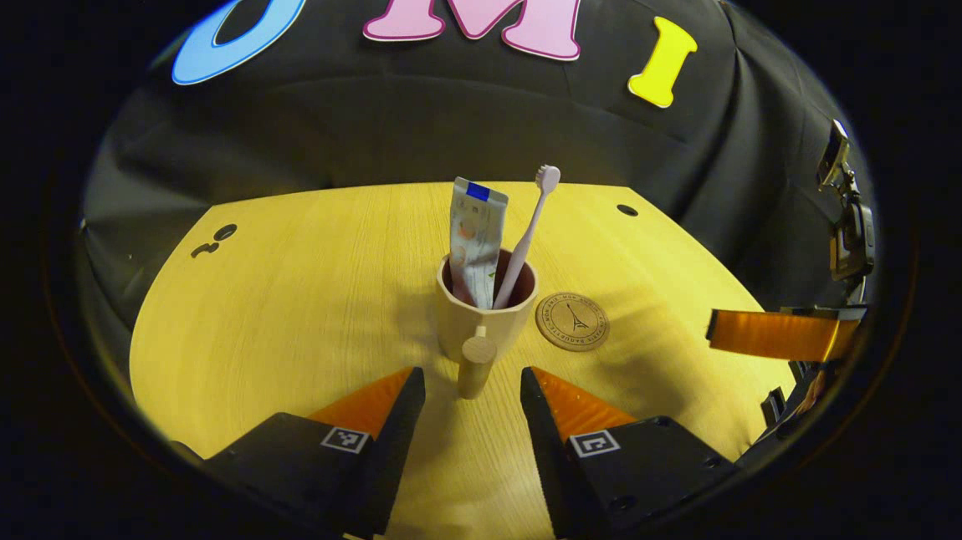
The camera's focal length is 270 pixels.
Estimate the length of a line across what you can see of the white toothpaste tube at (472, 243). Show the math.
True size ≈ 3.5 cm
Edges: (450, 240), (499, 247)
Apparent size = √((499 - 450)² + (247 - 240)²) = 49 px
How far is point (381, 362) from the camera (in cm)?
22.1
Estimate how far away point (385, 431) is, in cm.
7.5
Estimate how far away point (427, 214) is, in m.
0.42
